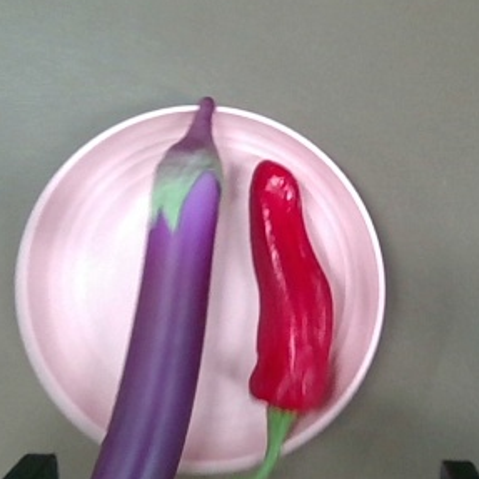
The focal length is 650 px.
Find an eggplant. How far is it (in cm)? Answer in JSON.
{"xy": [136, 469], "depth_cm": 30.8}
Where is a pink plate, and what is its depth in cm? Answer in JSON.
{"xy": [82, 241], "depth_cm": 36.3}
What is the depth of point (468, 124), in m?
0.368
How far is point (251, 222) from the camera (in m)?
0.349
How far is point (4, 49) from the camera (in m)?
0.367
